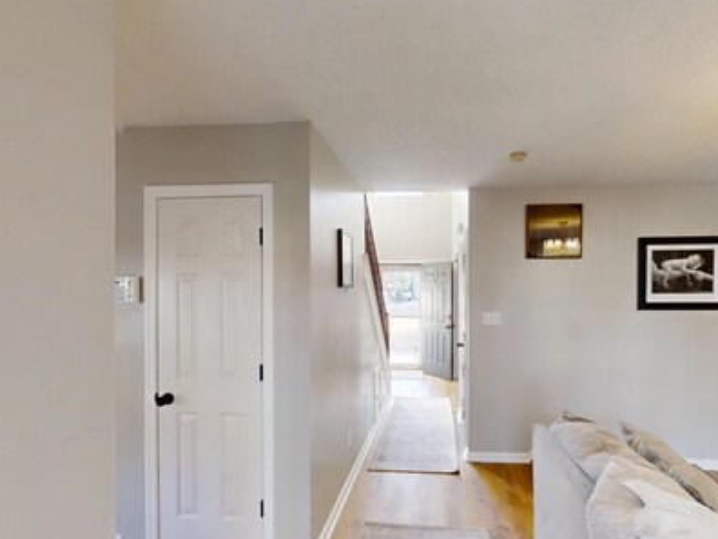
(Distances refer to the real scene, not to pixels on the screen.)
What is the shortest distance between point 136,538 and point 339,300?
5.63 ft

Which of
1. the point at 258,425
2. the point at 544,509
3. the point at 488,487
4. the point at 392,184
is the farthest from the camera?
the point at 392,184

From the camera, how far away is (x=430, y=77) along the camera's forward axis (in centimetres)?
188

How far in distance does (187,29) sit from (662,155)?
9.26 ft

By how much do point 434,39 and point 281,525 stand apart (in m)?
2.34

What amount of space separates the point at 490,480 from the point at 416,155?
2459 millimetres

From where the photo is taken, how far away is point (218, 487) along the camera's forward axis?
7.90 ft

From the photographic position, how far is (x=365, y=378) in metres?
3.94

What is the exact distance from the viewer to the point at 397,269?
27.0 ft

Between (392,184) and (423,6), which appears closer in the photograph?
(423,6)

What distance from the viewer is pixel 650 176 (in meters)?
3.29

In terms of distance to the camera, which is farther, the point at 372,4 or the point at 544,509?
the point at 544,509

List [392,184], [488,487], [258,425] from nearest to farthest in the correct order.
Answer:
1. [258,425]
2. [488,487]
3. [392,184]

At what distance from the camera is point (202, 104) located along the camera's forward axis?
2.24m

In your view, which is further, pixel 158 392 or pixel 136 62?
pixel 158 392

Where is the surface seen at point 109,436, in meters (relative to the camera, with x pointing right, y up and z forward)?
(-0.59, -0.41, 1.14)

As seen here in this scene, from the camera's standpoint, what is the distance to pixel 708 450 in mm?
3287

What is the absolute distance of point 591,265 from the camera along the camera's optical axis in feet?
11.7

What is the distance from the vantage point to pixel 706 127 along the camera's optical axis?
7.60ft

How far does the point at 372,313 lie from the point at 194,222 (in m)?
2.31

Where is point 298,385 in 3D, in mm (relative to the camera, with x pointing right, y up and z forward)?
(-296, -606, 2336)

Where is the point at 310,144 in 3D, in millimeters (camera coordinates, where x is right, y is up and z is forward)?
(-229, 646, 2406)

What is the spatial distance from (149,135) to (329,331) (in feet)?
4.69
